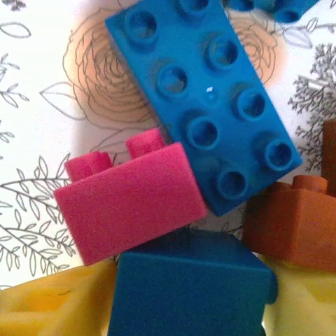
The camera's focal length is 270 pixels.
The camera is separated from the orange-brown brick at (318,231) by 70 mm.
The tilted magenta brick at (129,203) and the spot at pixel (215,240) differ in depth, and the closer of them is the tilted magenta brick at (129,203).
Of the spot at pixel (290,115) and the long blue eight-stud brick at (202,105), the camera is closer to the long blue eight-stud brick at (202,105).
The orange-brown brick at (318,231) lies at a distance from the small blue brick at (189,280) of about 37 mm.
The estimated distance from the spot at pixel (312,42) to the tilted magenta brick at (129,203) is 90 mm.
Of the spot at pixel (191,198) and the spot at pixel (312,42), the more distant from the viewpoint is the spot at pixel (312,42).
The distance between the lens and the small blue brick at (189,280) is 66 mm.
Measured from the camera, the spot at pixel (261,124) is 78 mm away.
